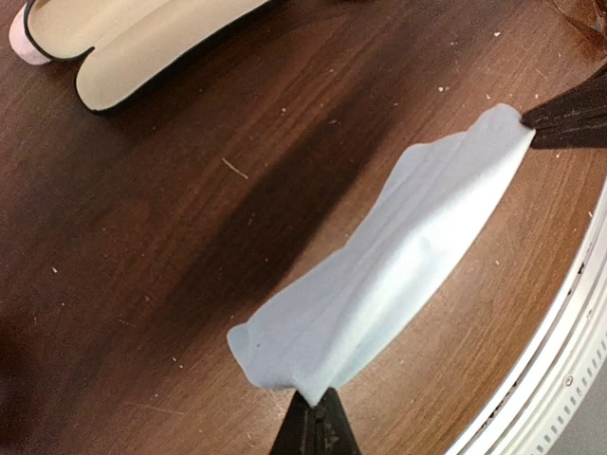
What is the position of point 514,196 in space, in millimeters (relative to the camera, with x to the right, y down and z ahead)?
(150, -30, 203)

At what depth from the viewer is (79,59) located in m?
0.16

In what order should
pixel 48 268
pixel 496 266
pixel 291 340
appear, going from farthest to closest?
pixel 496 266, pixel 48 268, pixel 291 340

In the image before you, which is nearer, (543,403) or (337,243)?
(337,243)

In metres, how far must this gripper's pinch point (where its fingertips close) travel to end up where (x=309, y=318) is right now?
0.03

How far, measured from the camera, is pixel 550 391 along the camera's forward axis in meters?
0.20

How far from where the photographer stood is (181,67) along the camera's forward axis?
169 millimetres

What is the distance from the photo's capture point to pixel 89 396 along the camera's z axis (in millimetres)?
153

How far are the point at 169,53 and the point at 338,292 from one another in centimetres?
16.3

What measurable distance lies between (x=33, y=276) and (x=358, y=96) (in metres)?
0.24

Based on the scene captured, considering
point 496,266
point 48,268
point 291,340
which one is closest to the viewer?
point 291,340

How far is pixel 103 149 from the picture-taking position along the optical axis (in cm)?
16.0

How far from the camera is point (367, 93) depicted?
186 mm

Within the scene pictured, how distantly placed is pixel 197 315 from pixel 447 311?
6.03 inches

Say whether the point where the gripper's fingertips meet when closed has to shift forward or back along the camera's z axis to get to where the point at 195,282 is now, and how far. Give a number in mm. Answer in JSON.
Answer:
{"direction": "forward", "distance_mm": 74}

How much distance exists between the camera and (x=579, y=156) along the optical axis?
220mm

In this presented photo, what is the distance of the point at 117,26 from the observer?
5.64 inches

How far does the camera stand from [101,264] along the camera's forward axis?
0.16 meters

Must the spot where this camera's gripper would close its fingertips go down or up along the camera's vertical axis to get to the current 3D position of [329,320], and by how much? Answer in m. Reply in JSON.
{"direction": "up", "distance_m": 0.029}

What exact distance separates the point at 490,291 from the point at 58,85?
0.33 metres

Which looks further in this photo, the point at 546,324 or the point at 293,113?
the point at 546,324

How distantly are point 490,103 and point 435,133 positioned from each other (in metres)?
0.06

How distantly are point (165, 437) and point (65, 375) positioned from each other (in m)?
0.08

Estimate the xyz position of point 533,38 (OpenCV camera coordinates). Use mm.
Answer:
(216, -194, 218)

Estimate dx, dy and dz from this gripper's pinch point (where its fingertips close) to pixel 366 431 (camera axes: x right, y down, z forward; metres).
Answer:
(0.035, 0.074, 0.087)

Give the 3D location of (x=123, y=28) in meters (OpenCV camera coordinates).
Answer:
(-0.117, -0.129, 0.146)

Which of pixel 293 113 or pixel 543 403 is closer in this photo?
pixel 293 113
